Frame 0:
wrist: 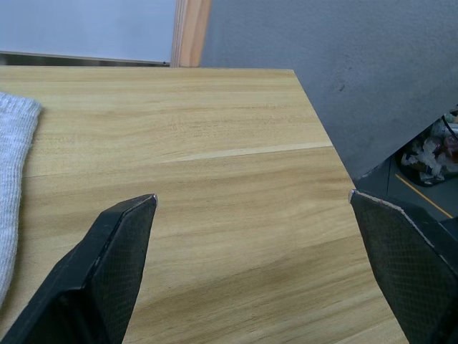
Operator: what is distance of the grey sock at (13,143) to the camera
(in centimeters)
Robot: 16.1
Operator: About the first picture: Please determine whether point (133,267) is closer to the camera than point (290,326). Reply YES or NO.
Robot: YES
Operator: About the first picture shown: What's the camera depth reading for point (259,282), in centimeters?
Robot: 14.8
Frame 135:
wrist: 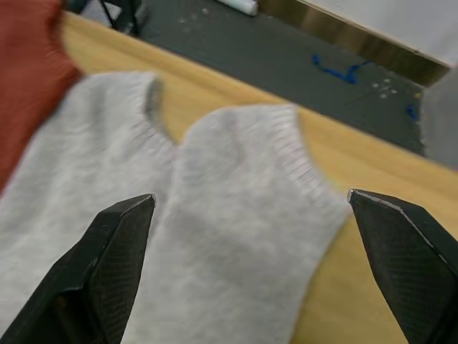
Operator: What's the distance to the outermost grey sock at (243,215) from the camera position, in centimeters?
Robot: 13.3
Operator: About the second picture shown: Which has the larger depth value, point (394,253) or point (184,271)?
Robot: point (184,271)
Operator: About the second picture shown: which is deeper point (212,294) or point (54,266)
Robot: point (212,294)
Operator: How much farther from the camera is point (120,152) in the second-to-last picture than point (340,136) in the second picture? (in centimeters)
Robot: 2.5
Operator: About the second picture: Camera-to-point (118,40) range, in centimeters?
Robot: 17.5
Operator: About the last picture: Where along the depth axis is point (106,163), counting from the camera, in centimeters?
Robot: 14.4
